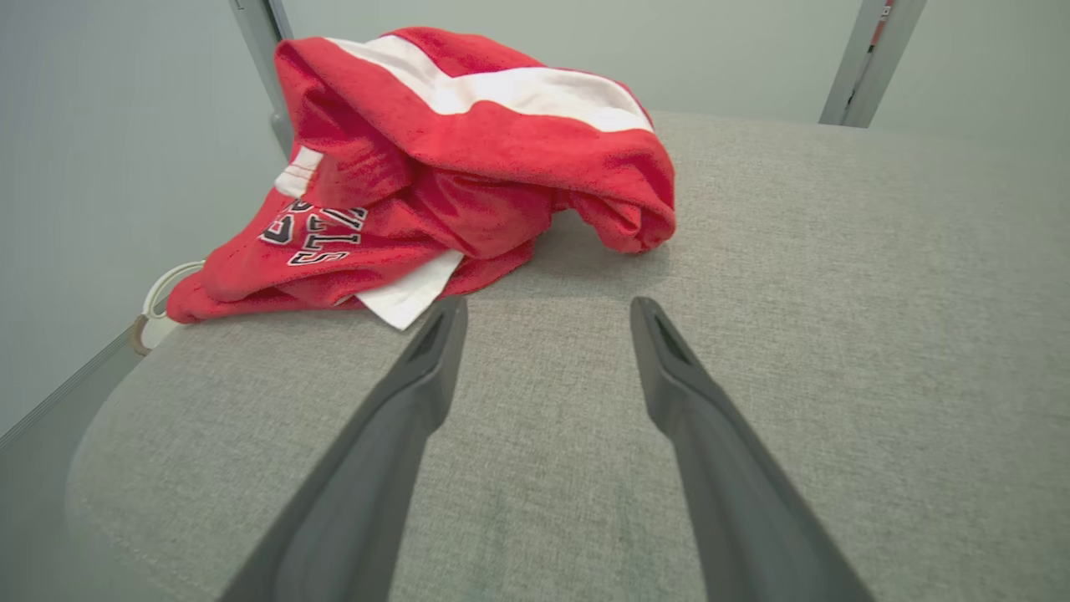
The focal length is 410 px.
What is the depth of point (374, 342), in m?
0.205
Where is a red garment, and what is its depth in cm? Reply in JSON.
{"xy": [462, 140], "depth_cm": 17.5}
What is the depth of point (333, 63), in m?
0.168
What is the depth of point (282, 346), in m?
0.209
